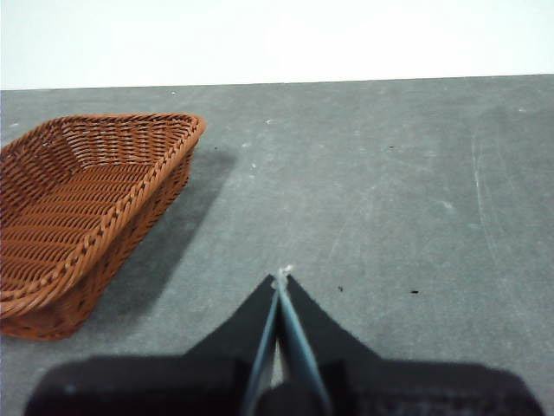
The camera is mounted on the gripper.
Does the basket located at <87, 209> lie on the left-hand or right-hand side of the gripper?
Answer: left
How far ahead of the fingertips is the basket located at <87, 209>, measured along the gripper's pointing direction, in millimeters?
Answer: 249
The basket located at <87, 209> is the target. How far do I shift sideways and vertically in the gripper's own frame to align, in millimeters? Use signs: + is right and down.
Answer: [-195, 72]
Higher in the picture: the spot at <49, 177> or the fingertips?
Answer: the spot at <49, 177>
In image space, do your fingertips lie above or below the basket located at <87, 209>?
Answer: below
